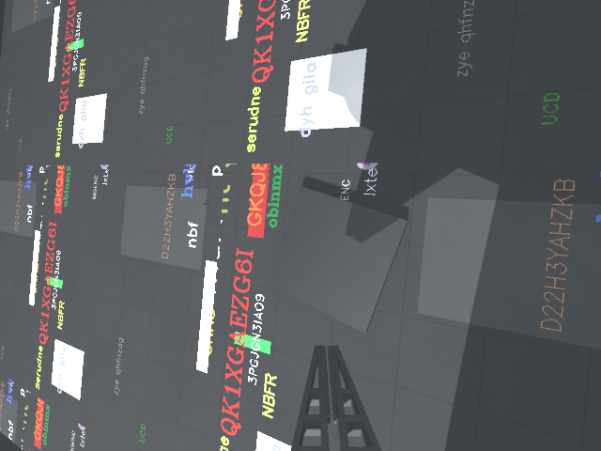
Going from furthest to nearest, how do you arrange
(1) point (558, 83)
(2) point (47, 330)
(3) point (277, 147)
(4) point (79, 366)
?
(2) point (47, 330)
(4) point (79, 366)
(3) point (277, 147)
(1) point (558, 83)

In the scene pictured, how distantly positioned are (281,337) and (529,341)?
14.3cm

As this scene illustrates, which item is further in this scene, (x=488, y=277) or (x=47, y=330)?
(x=47, y=330)

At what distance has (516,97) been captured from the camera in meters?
0.15

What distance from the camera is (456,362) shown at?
15.8cm

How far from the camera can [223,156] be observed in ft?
0.76

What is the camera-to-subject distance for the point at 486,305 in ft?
0.50

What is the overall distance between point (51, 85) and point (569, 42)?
0.48 metres

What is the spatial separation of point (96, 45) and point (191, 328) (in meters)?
0.31

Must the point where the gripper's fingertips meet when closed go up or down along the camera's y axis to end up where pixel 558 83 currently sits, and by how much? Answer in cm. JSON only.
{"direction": "up", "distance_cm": 13.0}

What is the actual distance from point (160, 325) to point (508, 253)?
0.27 meters

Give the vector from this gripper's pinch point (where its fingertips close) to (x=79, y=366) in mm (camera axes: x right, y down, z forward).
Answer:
(-244, 90, 165)

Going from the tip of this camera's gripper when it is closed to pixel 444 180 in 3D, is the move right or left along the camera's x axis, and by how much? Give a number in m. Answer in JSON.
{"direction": "right", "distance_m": 0.070}

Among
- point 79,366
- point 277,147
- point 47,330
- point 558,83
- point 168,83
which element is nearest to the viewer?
point 558,83

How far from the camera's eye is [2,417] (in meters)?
0.37

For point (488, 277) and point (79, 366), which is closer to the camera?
point (488, 277)

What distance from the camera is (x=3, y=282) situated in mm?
377

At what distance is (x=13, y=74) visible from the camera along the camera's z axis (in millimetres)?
384

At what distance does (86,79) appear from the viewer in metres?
0.31

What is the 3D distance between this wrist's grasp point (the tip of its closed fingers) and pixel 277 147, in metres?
0.14

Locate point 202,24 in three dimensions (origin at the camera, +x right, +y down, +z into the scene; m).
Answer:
(-0.084, -0.171, 0.245)

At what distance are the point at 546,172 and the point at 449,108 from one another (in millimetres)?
59

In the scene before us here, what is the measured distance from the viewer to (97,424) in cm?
28.6

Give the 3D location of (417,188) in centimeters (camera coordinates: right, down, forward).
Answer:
(6.9, -2.2, 17.0)

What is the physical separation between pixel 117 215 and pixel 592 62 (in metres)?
0.36

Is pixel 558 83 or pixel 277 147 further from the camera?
pixel 277 147

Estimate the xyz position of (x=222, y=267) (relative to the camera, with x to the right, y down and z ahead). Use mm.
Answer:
(-62, 33, 228)
